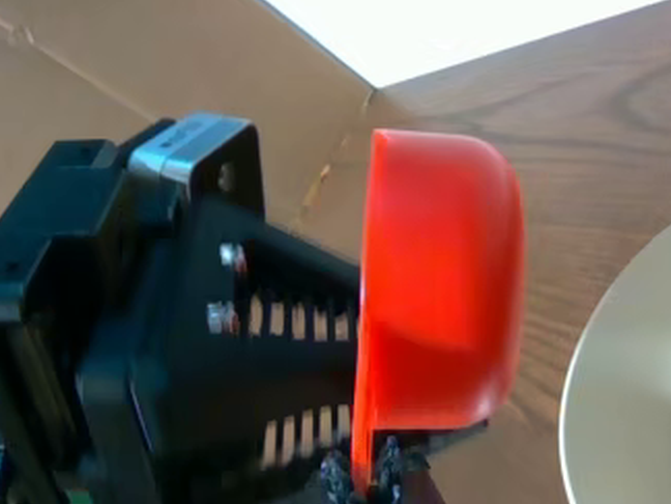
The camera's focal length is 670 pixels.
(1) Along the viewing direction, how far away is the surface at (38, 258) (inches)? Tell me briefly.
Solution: Roughly 4.6 inches from the viewpoint.
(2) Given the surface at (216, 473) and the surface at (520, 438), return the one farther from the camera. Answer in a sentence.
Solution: The surface at (520, 438) is deeper.
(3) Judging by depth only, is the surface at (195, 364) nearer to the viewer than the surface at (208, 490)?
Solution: yes
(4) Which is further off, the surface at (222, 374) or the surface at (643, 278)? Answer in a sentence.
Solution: I think the surface at (643, 278).
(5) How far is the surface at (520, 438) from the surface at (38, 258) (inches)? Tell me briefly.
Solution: roughly 14.0 inches
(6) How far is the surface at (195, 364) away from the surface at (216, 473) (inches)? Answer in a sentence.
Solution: That's roughly 1.4 inches.
